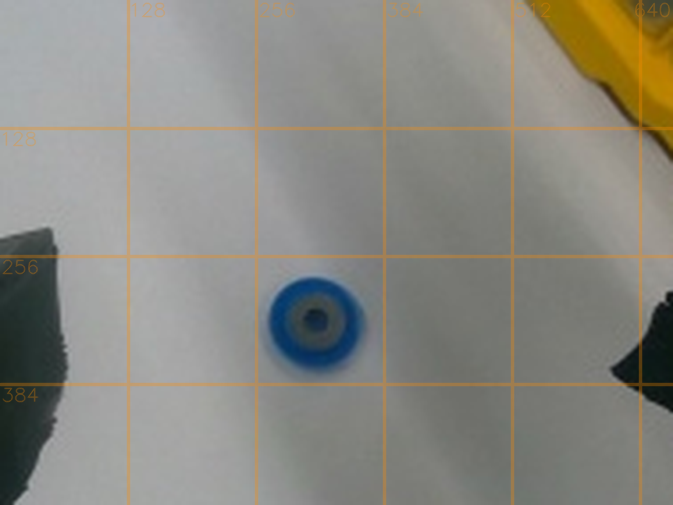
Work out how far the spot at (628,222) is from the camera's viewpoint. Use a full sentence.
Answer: Along the camera's viewing axis, the spot at (628,222) is 10.8 inches out.
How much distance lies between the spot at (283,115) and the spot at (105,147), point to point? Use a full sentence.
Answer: The direct distance between the spot at (283,115) and the spot at (105,147) works out to 2.5 inches.
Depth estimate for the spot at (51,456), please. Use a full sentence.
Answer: From the viewpoint of this photo, the spot at (51,456) is 9.0 inches away.
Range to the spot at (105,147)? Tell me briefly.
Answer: The spot at (105,147) sits 10.2 inches from the camera.
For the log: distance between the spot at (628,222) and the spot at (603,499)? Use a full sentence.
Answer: The direct distance between the spot at (628,222) and the spot at (603,499) works out to 3.7 inches.
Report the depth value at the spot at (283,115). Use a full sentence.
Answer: The distance between the lens and the spot at (283,115) is 10.7 inches.
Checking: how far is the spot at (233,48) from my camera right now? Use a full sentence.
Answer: The camera sees the spot at (233,48) at a depth of 10.9 inches.
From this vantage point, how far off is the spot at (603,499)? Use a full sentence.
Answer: The distance between the lens and the spot at (603,499) is 9.6 inches.
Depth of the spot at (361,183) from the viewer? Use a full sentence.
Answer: From the viewpoint of this photo, the spot at (361,183) is 10.5 inches away.
